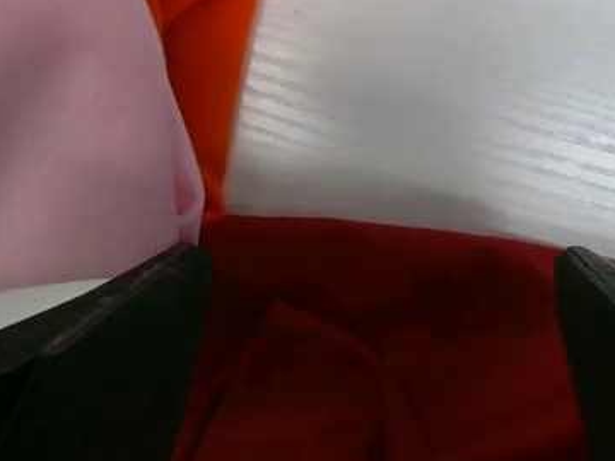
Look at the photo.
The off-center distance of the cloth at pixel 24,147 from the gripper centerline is 6 centimeters to the left.
